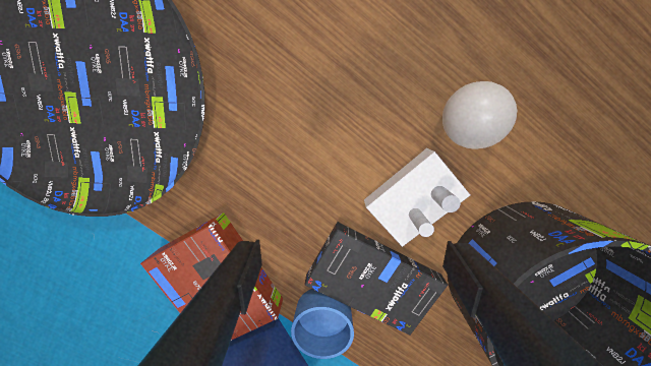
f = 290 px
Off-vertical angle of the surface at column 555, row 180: 90°
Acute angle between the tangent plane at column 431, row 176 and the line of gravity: 90°
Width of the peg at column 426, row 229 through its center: 10 millimeters
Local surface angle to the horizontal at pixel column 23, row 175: 26°
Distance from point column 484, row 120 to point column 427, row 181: 54 millimeters
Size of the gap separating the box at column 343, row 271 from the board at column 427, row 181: 12 millimeters
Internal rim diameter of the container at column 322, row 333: 45 millimeters
